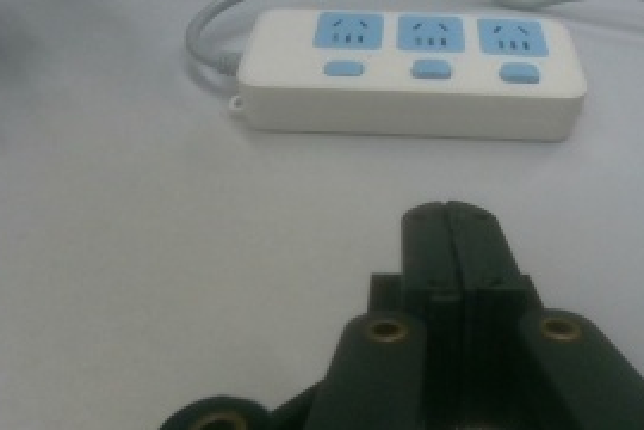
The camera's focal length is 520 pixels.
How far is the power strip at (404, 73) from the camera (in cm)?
24.9
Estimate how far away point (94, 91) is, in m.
0.278
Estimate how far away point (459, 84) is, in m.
0.244
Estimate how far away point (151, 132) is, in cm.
25.8
